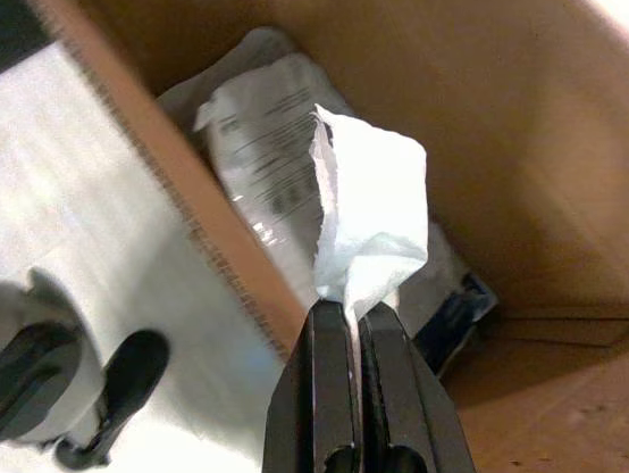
What distance separates the surface at [233, 73] from the surface at [528, 216]? Give it in cm.
Answer: approx. 33.2 cm
From the camera, how far is the surface at [110, 8]? Give it in cm.
Answer: approx. 35.3 cm
Would the surface at [621, 208] be farther from the viewpoint than the surface at [139, 199]? (yes/no)
Answer: no
Okay, the surface at [209, 328] versus the surface at [508, 121]: which one's closer to the camera?
Answer: the surface at [508, 121]
How far off is the surface at [209, 328] from the surface at [508, 121]? Give it in cm.
Answer: approx. 43.7 cm
How far does the surface at [528, 216] lie from the point of view of this shot? Give it in cm.
Answer: approx. 32.1 cm
From this vantage point, how far off is the surface at [233, 73]? Give it in cm.
Answer: approx. 49.2 cm
